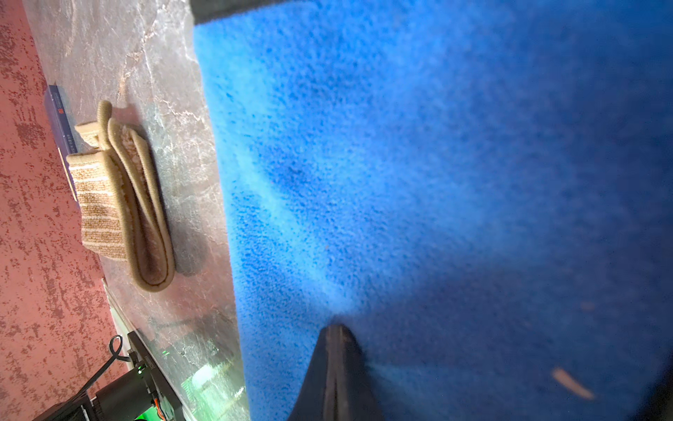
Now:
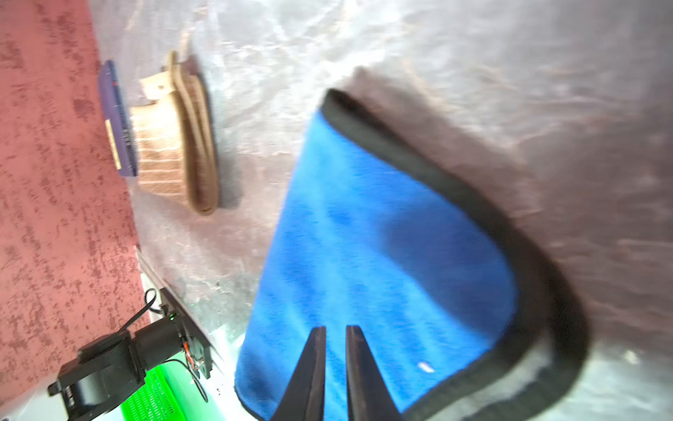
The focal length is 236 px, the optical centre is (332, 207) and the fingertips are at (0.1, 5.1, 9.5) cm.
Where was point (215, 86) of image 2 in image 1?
[158, 147]
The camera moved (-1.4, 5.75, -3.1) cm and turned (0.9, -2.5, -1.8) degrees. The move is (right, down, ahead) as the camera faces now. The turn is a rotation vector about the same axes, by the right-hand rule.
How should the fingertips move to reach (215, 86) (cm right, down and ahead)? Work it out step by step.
Match in image 1: (158, 147)
Lens distortion: small, but non-square pixels can throw off triangulation
Depth by eye: about 20.9 cm
Right of the camera: about -10.4 cm
Down from the camera: about -9.9 cm
From the fingertips = (right, down, depth) - fingertips = (-10.4, -9.9, 20.9) - (0.1, 5.1, 9.5) = (-10.5, -15.0, 11.4) cm
Between the fingers? no
